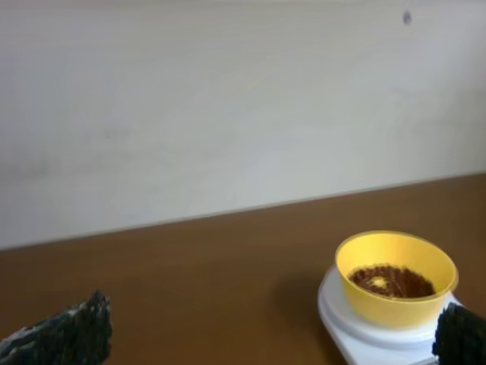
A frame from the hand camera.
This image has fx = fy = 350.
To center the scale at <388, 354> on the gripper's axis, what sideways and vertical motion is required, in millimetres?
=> Right: 104 millimetres / down: 208 millimetres.
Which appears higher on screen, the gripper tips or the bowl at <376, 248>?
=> The bowl at <376, 248>.
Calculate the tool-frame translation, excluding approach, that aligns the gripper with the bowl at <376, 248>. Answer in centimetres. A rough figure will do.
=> Right: 12 centimetres / down: 17 centimetres.
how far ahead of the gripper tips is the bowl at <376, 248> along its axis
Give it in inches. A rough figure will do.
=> 11 inches.
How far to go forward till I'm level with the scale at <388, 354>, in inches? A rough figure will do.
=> 6 inches.
